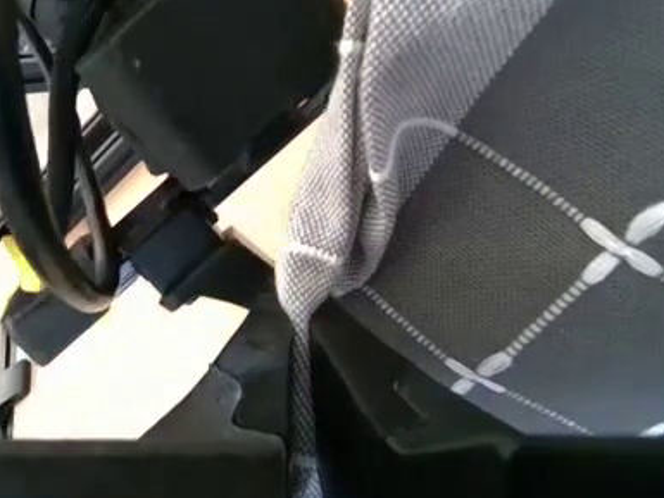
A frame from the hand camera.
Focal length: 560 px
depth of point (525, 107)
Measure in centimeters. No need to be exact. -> Depth: 11 cm.
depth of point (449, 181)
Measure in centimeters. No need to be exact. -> Depth: 11 cm.
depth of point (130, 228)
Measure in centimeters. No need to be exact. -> Depth: 15 cm.
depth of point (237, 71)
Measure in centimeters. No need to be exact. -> Depth: 10 cm.
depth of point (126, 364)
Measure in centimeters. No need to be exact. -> Depth: 29 cm.
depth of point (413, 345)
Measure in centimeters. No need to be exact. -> Depth: 12 cm.
